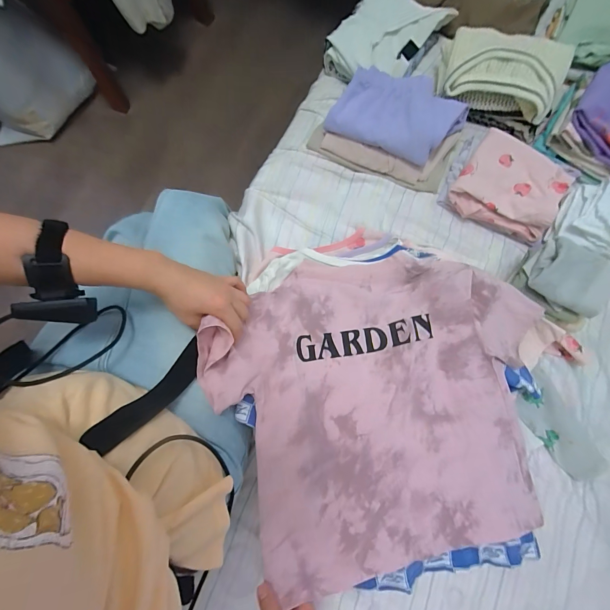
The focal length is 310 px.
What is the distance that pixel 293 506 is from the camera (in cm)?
41.0

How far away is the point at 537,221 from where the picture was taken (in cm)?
51.9

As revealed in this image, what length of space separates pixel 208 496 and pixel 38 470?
16.5cm

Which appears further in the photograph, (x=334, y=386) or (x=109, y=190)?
(x=109, y=190)

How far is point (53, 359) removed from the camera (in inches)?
16.22

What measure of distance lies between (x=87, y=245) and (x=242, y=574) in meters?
0.492

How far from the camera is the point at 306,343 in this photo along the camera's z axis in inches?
18.59

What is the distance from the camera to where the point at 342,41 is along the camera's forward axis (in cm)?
63.0

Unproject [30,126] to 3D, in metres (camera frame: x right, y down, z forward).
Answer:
(-0.966, -0.629, 1.091)

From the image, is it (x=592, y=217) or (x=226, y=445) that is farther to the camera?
(x=592, y=217)

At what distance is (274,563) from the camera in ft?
1.277

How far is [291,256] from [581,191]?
1.684ft

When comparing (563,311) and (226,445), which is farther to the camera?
(563,311)

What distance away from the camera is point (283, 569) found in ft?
1.281

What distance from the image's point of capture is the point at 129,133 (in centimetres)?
124.7

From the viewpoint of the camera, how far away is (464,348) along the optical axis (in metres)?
0.479

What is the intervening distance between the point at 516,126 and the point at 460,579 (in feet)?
2.506

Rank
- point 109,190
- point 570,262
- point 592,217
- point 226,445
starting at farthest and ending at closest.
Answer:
point 109,190 > point 592,217 > point 570,262 > point 226,445

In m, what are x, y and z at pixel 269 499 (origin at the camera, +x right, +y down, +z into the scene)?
(-0.046, 0.255, 0.406)

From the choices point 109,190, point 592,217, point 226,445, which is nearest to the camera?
point 226,445

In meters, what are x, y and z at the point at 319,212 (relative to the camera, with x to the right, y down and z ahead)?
(0.026, -0.172, 0.574)

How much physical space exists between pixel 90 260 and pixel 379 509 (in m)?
0.478

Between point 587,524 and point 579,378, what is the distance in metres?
0.217
